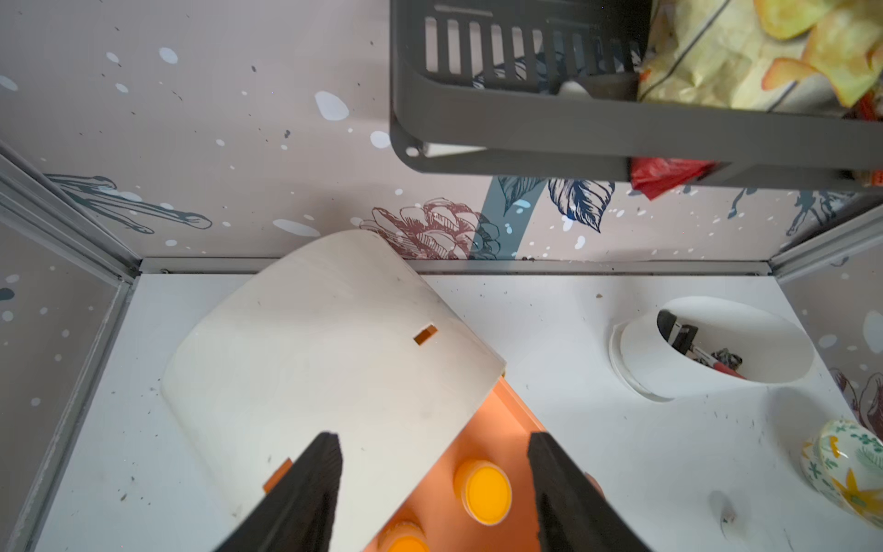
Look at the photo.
**Question:** depth from camera for the chest seen at (x=311, y=344)
(Unit: m)
**Answer:** 0.197 meters from the camera.

**Question:** lateral offset of the chest seen at (x=311, y=344) from the gripper fingers, in m?
**Answer:** That's 0.079 meters to the left.

